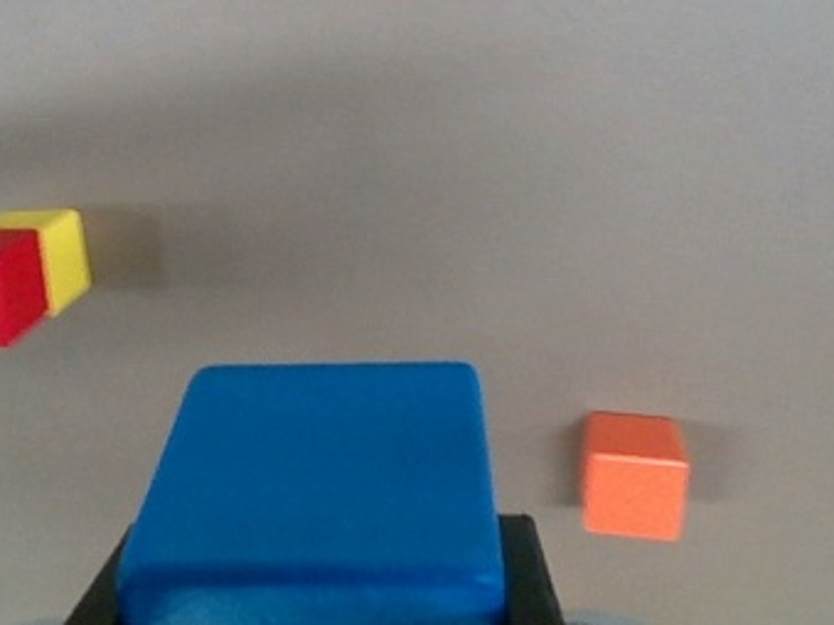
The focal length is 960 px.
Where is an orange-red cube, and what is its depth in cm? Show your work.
Pixel: (635, 456)
Opposite edges: (629, 535), (640, 417)
Apparent size = √((640 - 629)² + (535 - 417)²) = 119 px
Real size ≈ 6.4 cm
Distance from the camera = focal length × real size / apparent size = 960 × 6.4 / 119 = 51.6 cm
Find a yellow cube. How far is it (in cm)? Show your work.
Pixel: (60, 234)
Opposite edges: (24, 212), (85, 292)
Apparent size = √((85 - 24)² + (292 - 212)²) = 101 px
Real size ≈ 5.9 cm
Distance from the camera = focal length × real size / apparent size = 960 × 5.9 / 101 = 56.1 cm
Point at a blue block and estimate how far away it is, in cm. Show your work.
Pixel: (313, 584)
Opposite edges: (119, 581), (503, 581)
Apparent size = 503 - 119 = 384 px
Real size ≈ 4.9 cm
Distance from the camera = focal length × real size / apparent size = 960 × 4.9 / 384 = 12.2 cm
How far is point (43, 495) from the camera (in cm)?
62.8
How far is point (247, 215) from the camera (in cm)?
55.1
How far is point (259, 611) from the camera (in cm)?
11.9
